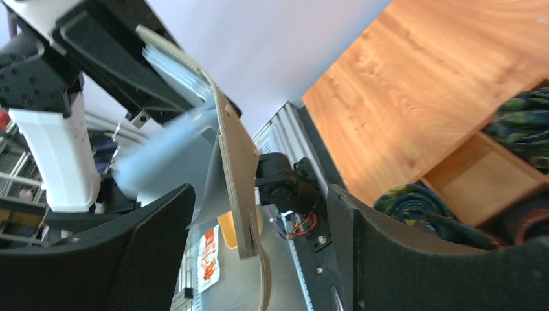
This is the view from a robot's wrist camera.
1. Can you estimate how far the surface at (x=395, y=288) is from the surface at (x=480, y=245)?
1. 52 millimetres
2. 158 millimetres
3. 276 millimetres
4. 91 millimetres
3
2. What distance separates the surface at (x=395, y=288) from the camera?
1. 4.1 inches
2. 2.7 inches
2
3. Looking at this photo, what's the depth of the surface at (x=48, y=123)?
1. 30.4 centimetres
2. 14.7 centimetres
1
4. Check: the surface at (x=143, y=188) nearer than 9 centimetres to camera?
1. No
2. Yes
1
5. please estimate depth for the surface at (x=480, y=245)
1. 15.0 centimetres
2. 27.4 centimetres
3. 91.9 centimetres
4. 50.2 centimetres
2
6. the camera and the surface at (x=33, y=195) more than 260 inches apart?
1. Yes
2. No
2
